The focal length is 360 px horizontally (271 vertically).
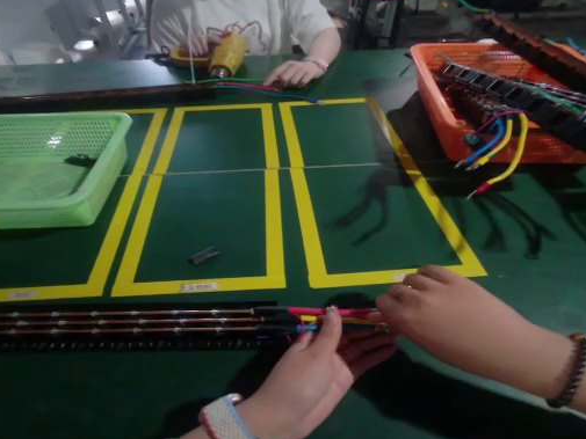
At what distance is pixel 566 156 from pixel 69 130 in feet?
2.516

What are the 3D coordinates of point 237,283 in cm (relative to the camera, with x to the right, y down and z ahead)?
(-6.3, 9.6, 40.4)

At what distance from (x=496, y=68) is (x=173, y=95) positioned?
670mm

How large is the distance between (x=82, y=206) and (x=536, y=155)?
65.4cm

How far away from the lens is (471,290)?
0.926ft

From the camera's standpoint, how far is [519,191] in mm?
530

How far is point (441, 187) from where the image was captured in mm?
535

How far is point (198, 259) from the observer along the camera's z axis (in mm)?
422

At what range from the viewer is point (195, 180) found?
546 millimetres

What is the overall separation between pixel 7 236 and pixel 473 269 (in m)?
0.573

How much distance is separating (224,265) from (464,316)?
259 mm

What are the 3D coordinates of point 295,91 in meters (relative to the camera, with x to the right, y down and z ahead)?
(0.003, -0.357, 0.771)

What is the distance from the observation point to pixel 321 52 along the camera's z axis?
2.721 feet

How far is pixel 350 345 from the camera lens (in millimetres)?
335

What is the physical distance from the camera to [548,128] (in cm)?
42.7

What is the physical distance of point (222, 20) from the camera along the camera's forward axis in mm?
956

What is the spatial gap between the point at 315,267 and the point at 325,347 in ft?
0.461

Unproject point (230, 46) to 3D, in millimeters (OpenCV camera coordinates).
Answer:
(-141, -511, 814)
